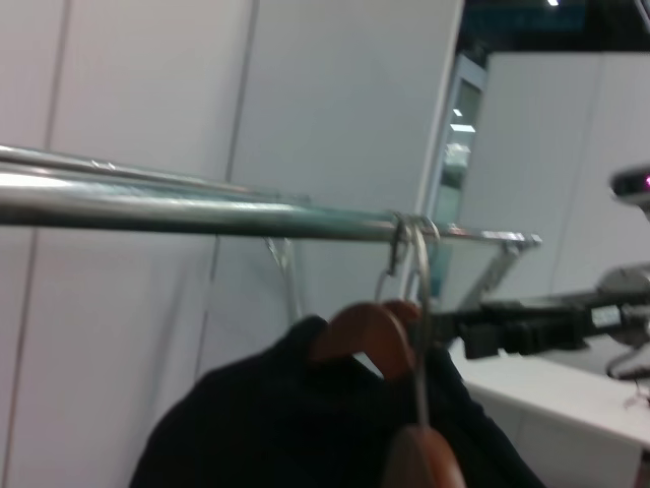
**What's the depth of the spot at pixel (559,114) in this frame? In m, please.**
2.323 m

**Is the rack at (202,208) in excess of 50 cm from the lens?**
no

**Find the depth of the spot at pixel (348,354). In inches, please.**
22.5 in

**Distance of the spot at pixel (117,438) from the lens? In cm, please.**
120.4 cm

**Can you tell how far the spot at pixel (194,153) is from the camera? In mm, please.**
1204 mm

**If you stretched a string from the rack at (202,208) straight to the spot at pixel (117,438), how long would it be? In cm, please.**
98.9 cm

